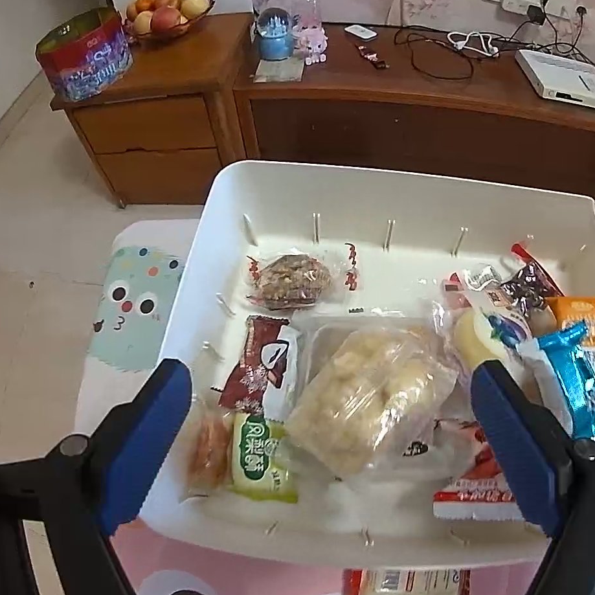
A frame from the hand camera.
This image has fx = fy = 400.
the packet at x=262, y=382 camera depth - 25.6 cm
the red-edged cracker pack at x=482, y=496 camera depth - 17.8 cm
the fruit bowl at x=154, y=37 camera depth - 86.9 cm
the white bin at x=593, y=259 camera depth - 28.0 cm
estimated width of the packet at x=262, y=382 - 4.0 cm
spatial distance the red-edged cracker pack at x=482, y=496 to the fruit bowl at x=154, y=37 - 113.1 cm
